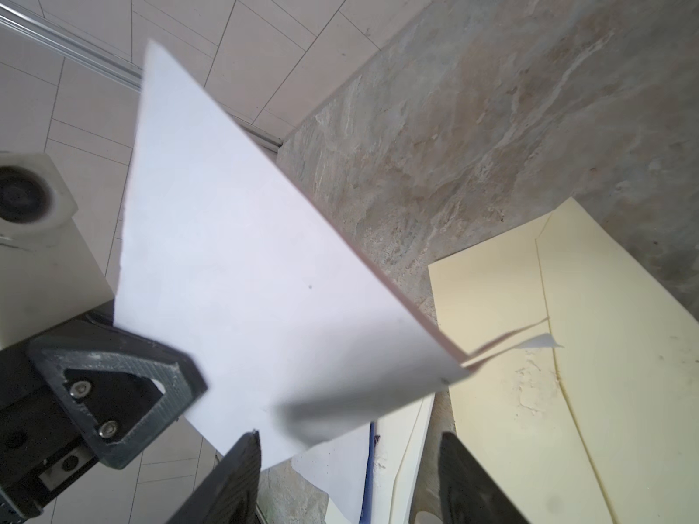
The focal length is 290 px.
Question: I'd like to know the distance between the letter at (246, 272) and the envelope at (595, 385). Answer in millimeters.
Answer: 220

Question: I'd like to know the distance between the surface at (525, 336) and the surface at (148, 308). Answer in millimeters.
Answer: 238

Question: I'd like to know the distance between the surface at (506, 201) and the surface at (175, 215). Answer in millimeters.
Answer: 258

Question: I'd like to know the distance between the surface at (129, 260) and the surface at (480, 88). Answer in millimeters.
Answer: 334

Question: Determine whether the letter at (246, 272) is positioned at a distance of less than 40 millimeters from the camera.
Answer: no

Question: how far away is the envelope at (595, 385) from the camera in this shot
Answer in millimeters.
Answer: 182

